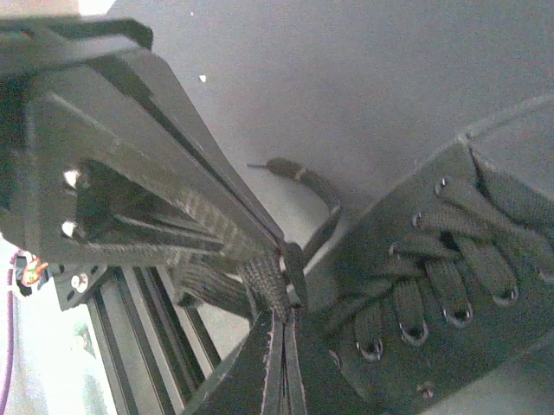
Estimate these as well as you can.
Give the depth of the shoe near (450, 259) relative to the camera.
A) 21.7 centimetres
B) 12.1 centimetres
B)
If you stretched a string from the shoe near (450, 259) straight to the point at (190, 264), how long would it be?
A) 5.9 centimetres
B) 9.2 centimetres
B)
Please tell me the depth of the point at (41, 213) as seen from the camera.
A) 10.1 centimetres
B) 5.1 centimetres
A)
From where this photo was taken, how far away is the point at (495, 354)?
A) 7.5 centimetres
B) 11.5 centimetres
B)
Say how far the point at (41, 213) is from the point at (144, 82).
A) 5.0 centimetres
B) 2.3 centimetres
A)
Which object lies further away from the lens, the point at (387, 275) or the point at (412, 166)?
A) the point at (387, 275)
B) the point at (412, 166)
B)
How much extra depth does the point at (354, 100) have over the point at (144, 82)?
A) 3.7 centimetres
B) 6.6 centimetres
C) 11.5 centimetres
C)
